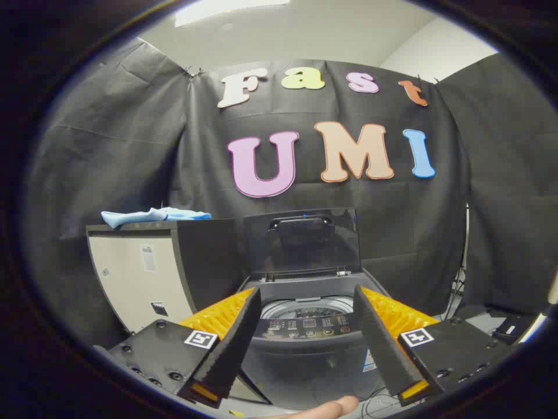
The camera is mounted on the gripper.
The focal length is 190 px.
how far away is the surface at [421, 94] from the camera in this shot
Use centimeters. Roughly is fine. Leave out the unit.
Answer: 72
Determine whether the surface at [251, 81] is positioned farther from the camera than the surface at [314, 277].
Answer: yep
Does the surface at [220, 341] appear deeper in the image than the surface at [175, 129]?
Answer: nope
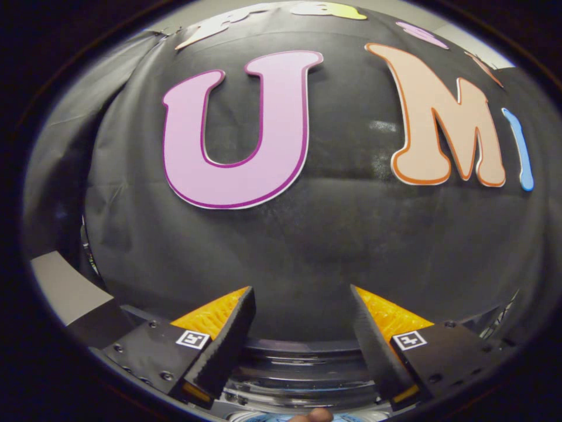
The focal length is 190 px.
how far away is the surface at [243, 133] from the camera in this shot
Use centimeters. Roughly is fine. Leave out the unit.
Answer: 27
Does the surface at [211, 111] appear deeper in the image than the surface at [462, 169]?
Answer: yep
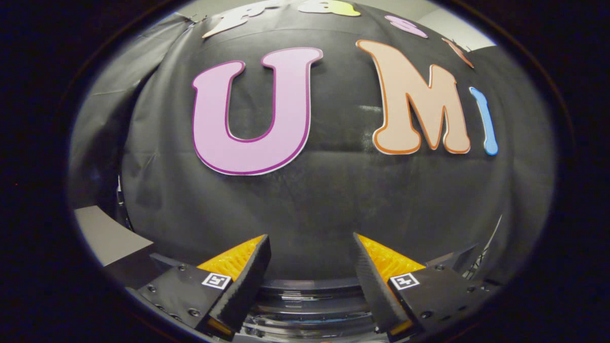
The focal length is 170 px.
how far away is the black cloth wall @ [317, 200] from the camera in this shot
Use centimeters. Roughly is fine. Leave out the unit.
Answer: 30
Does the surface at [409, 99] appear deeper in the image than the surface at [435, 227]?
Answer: nope
